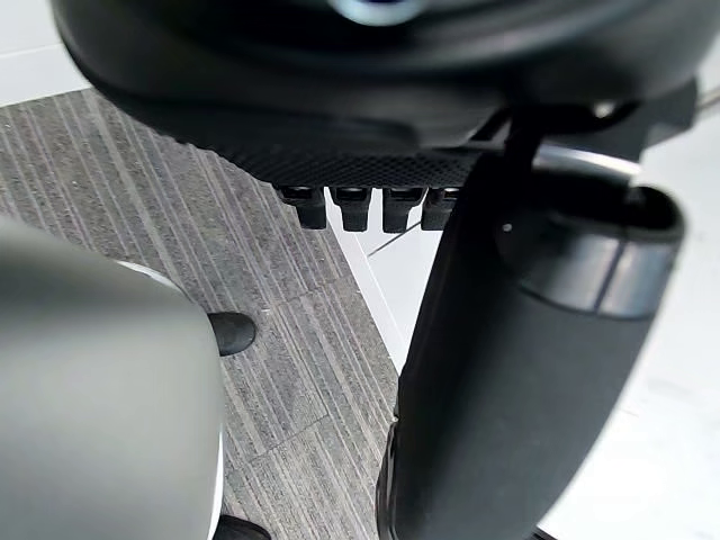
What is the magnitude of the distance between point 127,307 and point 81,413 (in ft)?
0.241

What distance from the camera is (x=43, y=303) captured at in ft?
0.416

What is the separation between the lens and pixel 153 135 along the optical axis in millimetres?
568

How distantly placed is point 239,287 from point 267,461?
0.987 ft

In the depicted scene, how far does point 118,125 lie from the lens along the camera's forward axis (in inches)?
21.66

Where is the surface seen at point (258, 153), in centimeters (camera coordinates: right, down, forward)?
(-2.3, -2.6, 6.7)

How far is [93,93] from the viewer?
544 mm

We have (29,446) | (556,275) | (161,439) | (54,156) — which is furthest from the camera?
(54,156)

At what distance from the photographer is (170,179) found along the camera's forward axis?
0.569m

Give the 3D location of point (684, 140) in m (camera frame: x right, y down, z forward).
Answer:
(0.151, -0.070, 0.161)

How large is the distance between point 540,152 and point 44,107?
30.16 inches

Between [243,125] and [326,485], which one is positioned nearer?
[243,125]

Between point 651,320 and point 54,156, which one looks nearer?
point 651,320

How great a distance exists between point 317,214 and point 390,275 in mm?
380

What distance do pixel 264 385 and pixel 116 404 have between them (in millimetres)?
490

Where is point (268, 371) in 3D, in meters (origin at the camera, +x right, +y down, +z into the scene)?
(-0.186, 0.151, 0.584)

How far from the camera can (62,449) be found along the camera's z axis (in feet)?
0.267

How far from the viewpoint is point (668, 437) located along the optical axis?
22.7cm

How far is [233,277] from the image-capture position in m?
0.585

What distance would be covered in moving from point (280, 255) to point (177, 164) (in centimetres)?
22.8

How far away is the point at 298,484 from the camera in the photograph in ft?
1.895

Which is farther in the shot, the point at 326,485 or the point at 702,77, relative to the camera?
the point at 326,485

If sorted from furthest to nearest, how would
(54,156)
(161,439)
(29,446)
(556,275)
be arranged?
1. (54,156)
2. (161,439)
3. (29,446)
4. (556,275)
